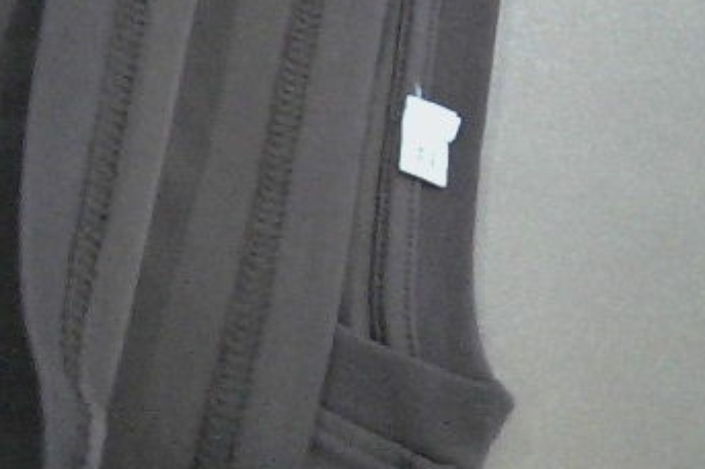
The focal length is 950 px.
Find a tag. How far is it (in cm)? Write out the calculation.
Location: (430, 126)
Edges: (400, 135), (449, 145)
Apparent size = √((449 - 400)² + (145 - 135)²) = 50 px
Real size ≈ 1.2 cm
Distance = focal length × real size / apparent size = 950 × 1.2 / 50 = 22.8 cm
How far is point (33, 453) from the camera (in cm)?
17.2
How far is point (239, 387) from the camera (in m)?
0.185
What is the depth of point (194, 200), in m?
0.193
